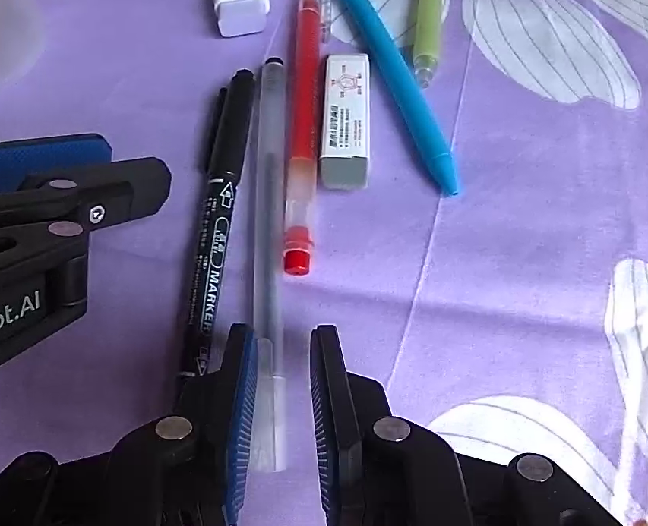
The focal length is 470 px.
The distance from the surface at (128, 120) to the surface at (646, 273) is 20.6 cm.
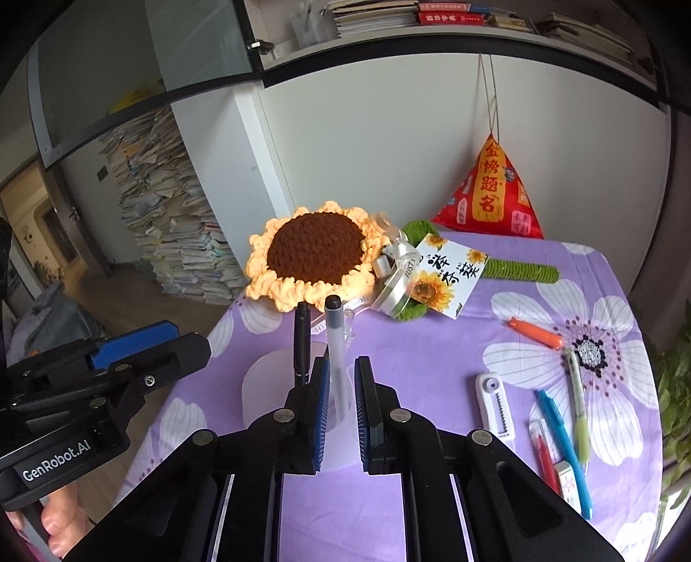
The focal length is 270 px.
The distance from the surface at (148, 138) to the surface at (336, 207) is 91.2 cm.
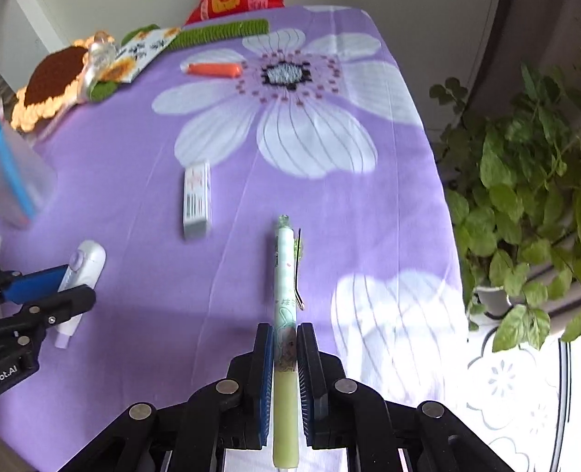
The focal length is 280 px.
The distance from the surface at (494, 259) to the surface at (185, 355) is 45.3 cm.
